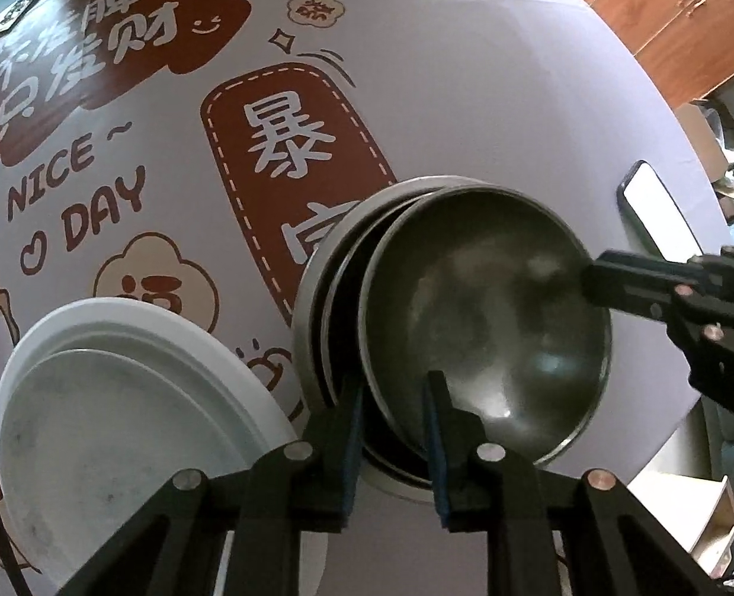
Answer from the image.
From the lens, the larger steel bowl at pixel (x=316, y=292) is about 137 millimeters away.
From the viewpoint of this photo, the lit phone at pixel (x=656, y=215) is 243 millimeters away.
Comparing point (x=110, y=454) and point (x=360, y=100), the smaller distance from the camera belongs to point (x=110, y=454).
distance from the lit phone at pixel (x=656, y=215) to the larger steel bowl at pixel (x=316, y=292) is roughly 305 millimeters
